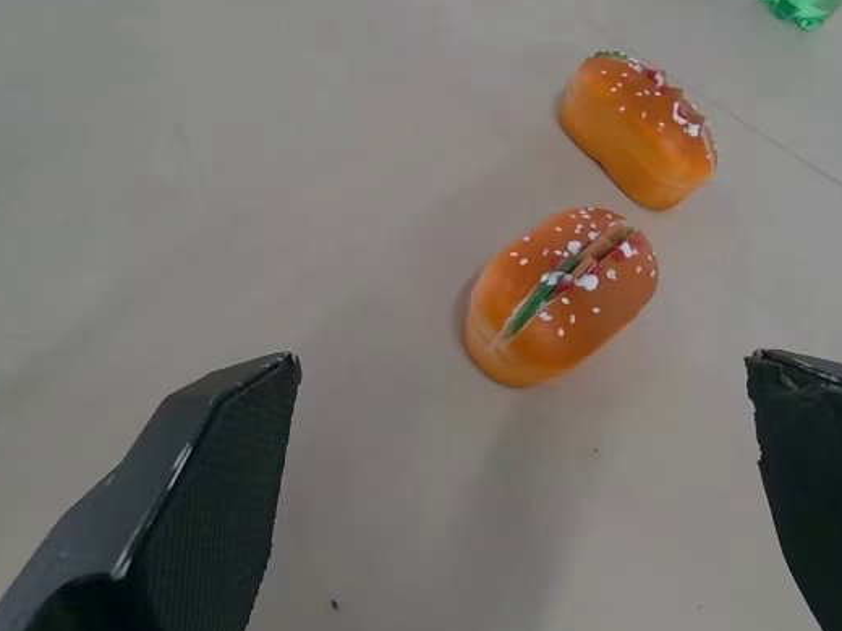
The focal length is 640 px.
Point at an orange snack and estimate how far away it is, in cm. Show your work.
Location: (630, 122)
Edges: (580, 66), (697, 187)
Span in pixels = sqrt((697 - 580)^2 + (187 - 66)^2) = 168 px
Actual span: about 7.0 cm
Distance from the camera = focal length * actual span / span in pixels = 640 * 7.0 / 168 = 26.7 cm
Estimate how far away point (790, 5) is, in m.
0.458
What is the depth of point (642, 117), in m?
0.255
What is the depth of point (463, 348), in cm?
19.7
